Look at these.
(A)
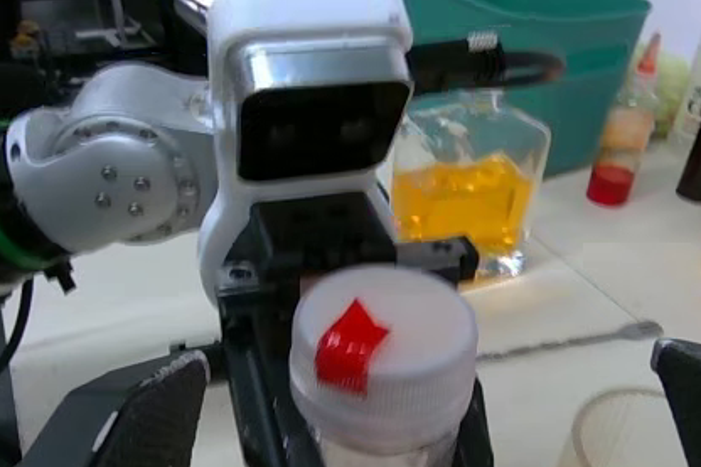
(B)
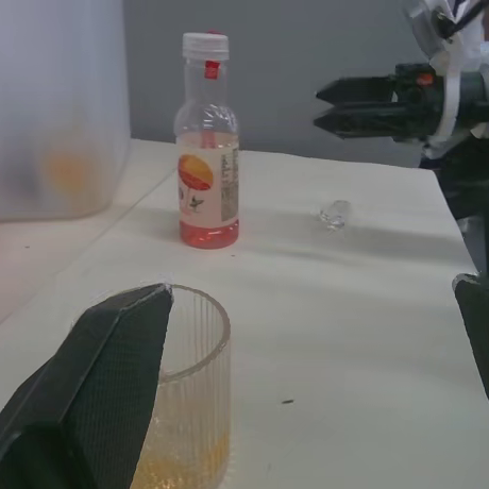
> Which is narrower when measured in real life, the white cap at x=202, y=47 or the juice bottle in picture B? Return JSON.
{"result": "white cap"}
